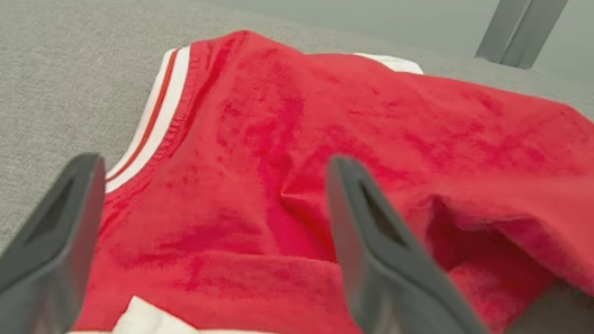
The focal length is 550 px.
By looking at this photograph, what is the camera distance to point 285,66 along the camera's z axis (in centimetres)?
28.6

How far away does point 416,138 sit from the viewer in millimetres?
302

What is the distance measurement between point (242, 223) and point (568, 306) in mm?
148

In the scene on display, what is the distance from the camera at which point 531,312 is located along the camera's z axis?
0.255 metres

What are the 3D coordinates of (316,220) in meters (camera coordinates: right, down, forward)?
(0.008, 0.024, 0.251)

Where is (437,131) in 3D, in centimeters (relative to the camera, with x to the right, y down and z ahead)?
(7.2, -1.9, 30.6)

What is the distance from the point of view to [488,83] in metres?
0.429

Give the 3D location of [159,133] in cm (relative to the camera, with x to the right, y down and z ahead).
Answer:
(-6.9, -1.7, 26.6)

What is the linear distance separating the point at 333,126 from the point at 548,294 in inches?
4.72

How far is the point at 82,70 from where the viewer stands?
1.087 ft

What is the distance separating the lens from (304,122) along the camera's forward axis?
0.277 meters

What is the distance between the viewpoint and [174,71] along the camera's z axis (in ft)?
0.949

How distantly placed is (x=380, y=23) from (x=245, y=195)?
579 mm

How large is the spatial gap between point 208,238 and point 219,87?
0.284 ft

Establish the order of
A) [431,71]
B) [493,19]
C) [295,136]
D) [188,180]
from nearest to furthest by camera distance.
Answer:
1. [188,180]
2. [295,136]
3. [431,71]
4. [493,19]

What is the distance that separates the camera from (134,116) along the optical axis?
302mm

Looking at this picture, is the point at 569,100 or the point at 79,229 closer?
the point at 79,229

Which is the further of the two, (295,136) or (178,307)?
(295,136)

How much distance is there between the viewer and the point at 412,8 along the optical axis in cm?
74.5

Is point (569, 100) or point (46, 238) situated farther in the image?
point (569, 100)

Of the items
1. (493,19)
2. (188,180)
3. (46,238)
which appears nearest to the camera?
(46,238)

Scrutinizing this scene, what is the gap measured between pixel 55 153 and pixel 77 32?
0.474ft

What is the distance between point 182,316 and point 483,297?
4.59 inches
